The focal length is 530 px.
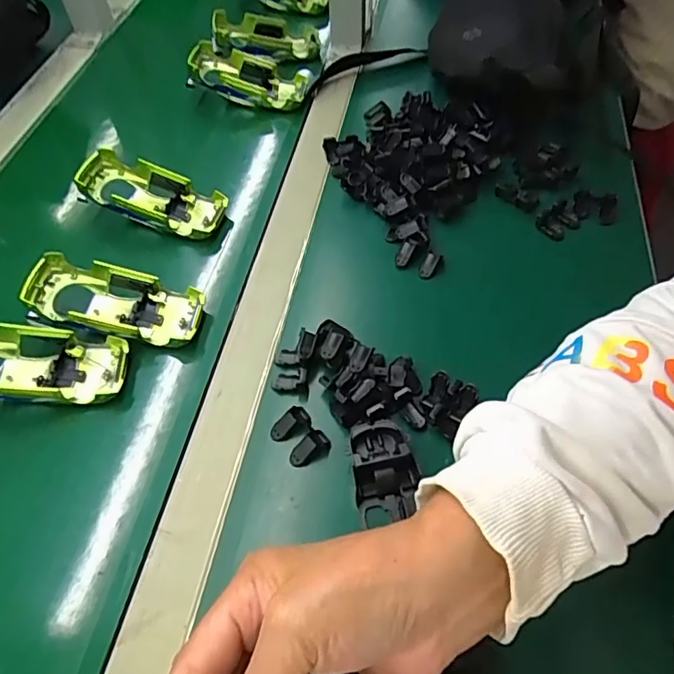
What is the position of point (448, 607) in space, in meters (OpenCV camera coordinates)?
(0.043, 0.105, 0.208)

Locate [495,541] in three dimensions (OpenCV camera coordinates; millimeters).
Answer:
(63, 82, 213)

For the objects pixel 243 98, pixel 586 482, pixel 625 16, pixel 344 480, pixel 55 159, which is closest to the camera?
pixel 586 482

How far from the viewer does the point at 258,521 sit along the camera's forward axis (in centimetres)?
34.6

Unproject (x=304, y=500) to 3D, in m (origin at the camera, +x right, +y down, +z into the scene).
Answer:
(-0.021, 0.108, 0.351)

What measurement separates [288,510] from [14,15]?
0.677 m

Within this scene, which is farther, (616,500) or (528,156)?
(528,156)

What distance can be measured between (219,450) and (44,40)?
0.646 meters

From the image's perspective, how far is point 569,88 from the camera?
52.3 cm

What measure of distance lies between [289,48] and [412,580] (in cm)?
65.9

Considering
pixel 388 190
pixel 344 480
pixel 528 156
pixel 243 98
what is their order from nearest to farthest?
1. pixel 344 480
2. pixel 388 190
3. pixel 528 156
4. pixel 243 98

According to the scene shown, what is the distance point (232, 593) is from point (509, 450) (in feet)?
0.446

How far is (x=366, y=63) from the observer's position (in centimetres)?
65.6

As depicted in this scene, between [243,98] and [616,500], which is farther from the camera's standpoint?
[243,98]

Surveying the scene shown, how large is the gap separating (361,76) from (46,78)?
0.393 meters

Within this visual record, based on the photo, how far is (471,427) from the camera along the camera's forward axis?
27.1cm

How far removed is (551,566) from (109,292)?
386mm

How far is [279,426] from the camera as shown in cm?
37.4

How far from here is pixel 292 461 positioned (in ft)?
1.201

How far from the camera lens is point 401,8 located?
2.745ft

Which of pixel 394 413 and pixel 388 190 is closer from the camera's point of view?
pixel 394 413

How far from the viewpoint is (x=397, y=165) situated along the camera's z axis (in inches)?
19.67

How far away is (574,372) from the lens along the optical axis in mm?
271
